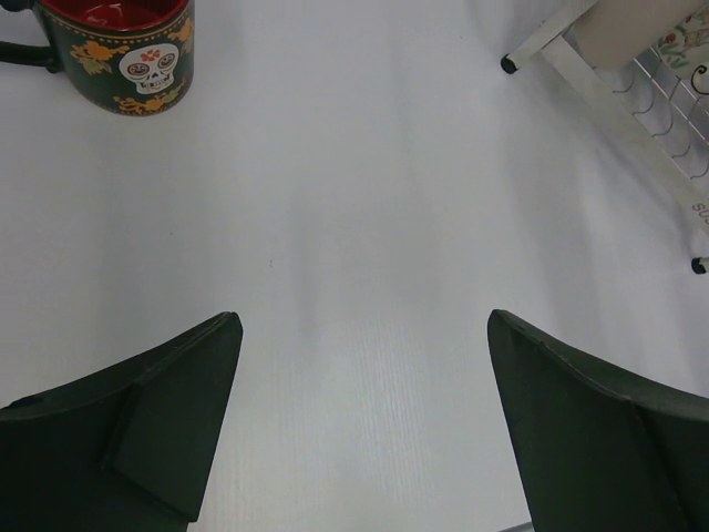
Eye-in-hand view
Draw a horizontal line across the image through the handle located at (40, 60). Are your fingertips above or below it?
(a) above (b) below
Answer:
(b) below
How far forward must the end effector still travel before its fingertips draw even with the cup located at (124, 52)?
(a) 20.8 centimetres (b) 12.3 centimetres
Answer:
(a) 20.8 centimetres
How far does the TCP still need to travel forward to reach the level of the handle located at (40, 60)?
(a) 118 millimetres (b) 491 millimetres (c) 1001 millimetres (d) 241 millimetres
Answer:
(d) 241 millimetres
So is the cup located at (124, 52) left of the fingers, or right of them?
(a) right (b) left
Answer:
(b) left
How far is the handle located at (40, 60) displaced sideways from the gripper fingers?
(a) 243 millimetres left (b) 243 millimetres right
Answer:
(a) 243 millimetres left
